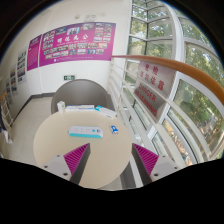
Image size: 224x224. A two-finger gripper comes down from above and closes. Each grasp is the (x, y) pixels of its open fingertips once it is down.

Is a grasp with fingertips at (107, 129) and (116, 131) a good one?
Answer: No

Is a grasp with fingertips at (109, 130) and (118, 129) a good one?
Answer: Yes

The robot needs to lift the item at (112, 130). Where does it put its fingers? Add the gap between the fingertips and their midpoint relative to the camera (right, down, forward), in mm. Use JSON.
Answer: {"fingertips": [[107, 128], [121, 131]], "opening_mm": 90, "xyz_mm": [13, 109, 515]}

